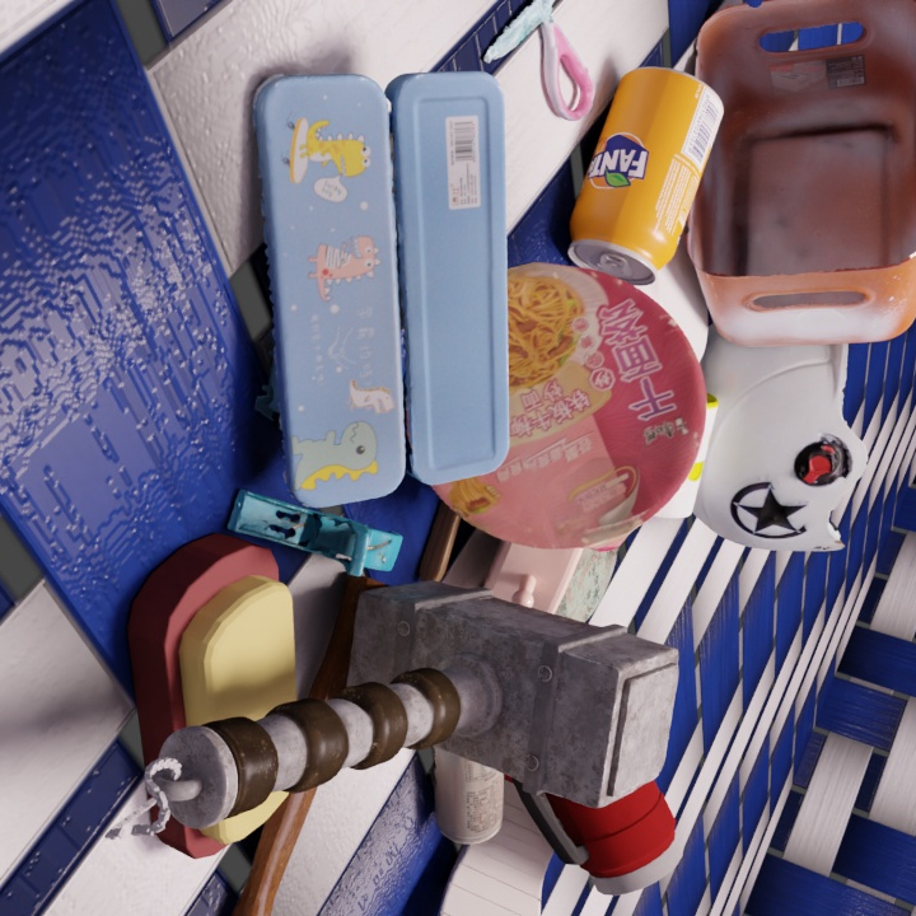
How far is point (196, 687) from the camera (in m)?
0.569
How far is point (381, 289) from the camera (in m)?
0.562
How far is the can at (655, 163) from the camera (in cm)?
84.5
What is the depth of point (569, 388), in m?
0.686
